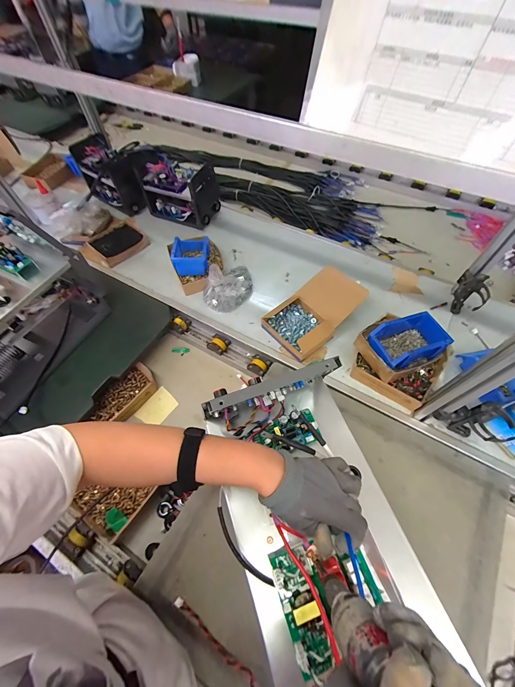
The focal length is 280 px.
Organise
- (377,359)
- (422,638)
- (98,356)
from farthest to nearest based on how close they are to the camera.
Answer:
(98,356) > (377,359) > (422,638)

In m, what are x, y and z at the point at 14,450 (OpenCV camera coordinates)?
(-0.231, 0.102, 0.271)

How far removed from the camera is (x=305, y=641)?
32.9 cm

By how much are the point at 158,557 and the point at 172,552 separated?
3.0cm

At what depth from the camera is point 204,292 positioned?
2.989 feet

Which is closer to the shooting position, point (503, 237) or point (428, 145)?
point (428, 145)

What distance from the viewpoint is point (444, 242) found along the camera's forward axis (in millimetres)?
1166

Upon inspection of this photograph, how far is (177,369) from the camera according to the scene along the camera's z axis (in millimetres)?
880

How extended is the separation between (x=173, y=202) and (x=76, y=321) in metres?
0.529

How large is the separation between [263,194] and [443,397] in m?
1.124

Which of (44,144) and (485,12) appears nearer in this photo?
(485,12)

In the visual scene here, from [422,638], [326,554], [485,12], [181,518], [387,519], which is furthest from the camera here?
[181,518]

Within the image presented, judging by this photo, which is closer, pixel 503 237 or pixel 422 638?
pixel 422 638

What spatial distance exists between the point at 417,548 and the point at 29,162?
1.967 meters

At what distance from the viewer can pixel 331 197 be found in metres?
1.318

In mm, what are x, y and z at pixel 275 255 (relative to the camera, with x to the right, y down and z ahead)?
(65, -314, 1019)

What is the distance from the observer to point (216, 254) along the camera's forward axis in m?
0.968

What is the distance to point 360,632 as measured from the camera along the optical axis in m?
0.220

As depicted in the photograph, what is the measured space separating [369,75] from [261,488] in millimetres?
448

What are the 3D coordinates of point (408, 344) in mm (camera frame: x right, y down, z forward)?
(386, 3, 729)

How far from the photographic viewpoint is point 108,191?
1.066 metres

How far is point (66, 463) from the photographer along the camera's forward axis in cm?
29.0

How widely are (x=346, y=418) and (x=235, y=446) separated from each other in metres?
0.450
